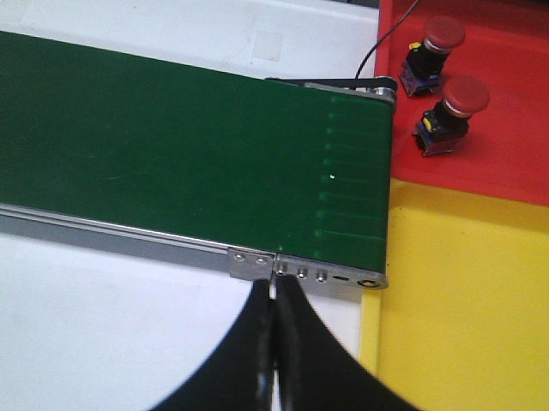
Query: From the yellow plastic tray located at <456, 340>, which vertical direction in the image leads to the red button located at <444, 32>? Say up or down.
Result: Up
Query: Is the claw right of the yellow plastic tray located at <456, 340>?
Result: No
Query: Is the red tray located at <502, 158> down or up from the yellow plastic tray located at <456, 340>, going by the image?
Result: Up
